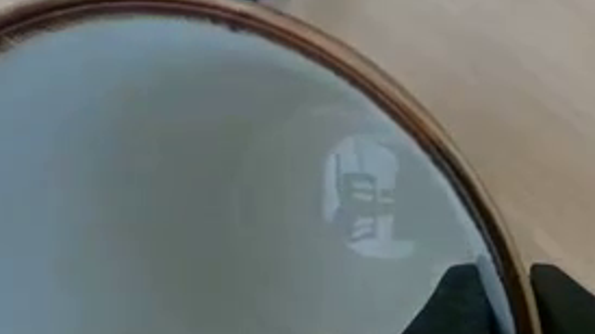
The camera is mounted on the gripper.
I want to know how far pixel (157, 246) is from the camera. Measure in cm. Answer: Depth: 14 centimeters.
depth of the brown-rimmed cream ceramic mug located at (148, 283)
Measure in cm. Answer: That's 14 centimeters.
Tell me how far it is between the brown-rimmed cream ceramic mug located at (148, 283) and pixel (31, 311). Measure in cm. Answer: They're about 2 centimeters apart.
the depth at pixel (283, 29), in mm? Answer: Estimated at 95 millimeters.
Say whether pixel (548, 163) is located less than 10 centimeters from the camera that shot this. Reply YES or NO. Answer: NO
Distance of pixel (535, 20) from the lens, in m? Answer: The depth is 0.20 meters.
